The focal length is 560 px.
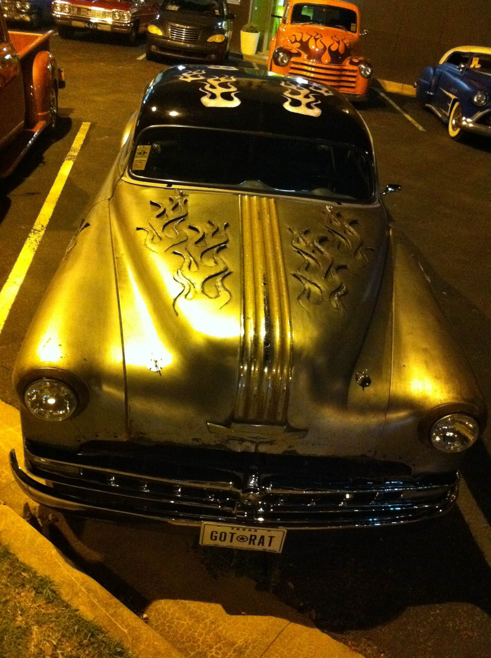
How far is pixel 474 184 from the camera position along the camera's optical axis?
329 inches

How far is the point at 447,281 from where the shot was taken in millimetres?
5551

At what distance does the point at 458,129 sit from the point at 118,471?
10005 mm

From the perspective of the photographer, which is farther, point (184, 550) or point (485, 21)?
point (485, 21)

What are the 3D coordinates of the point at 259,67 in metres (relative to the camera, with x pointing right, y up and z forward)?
(0.36, 6.83, 14.66)

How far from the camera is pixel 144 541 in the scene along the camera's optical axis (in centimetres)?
288

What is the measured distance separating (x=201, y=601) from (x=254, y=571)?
0.30m

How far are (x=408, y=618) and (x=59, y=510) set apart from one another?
5.63ft

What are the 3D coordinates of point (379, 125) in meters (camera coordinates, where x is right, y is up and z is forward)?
(2.58, 3.93, 10.82)

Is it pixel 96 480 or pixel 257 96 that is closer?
pixel 96 480

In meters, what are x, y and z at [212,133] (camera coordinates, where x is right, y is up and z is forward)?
(-0.21, 1.25, 3.57)

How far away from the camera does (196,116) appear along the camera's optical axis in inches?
143

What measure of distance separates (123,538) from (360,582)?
1.22 meters

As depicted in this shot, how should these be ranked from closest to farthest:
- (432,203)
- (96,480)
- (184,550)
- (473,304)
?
(96,480), (184,550), (473,304), (432,203)

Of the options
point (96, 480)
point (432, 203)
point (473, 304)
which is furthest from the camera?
point (432, 203)

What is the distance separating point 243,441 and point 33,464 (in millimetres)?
920

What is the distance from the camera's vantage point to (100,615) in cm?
233

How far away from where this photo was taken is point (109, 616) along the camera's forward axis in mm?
2326

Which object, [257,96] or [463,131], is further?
[463,131]

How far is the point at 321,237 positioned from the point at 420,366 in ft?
3.11

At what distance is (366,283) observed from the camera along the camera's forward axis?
2.95 meters

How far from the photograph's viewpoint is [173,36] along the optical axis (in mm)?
12617

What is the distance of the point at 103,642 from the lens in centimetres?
225
